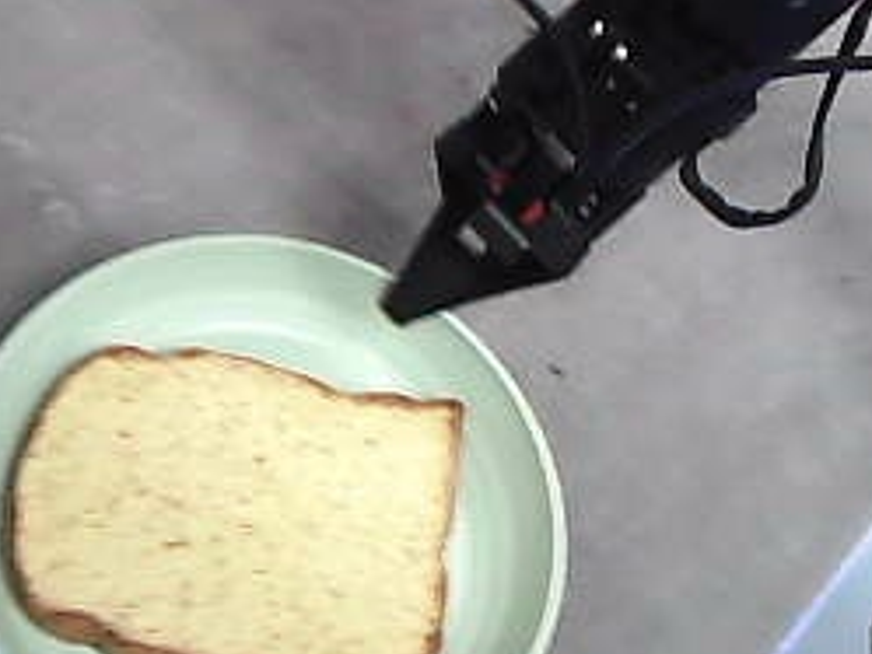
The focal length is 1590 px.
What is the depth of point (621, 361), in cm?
63.1
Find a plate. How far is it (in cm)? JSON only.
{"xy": [274, 299], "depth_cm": 59.3}
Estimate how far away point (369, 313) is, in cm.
59.5
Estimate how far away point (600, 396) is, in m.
0.619
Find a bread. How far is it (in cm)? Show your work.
Pixel: (229, 519)
Edge pixels: (12, 479), (444, 571)
Size in the image = √((444 − 12)² + (571 − 479)²) = 442 px
Real size ≈ 14.5 cm
Distance from the camera = focal length × real size / size in the image = 1590 × 14.5 / 442 = 52.2 cm
